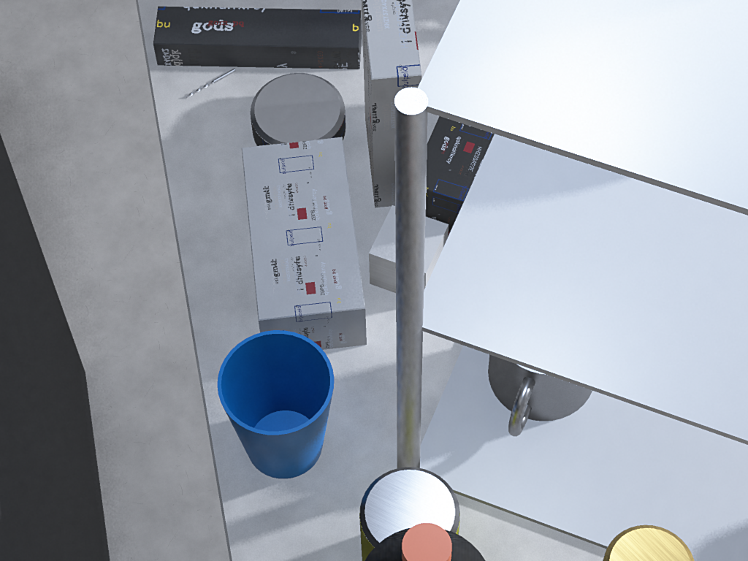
**Is it the can at (405, 505) or the box at (258, 37) that's closer to the camera?**
can

**Find the distance between pixel (161, 413) and the camera. [feet] Digits only.**
8.0

**Of pixel (60, 177) and pixel (478, 261), which has the smaller depth?**
pixel (478, 261)

**depth from camera for pixel (282, 241)
[feet] Digits only.**
4.7

**is pixel (682, 219) nearer to camera compared to pixel (25, 435)**
yes

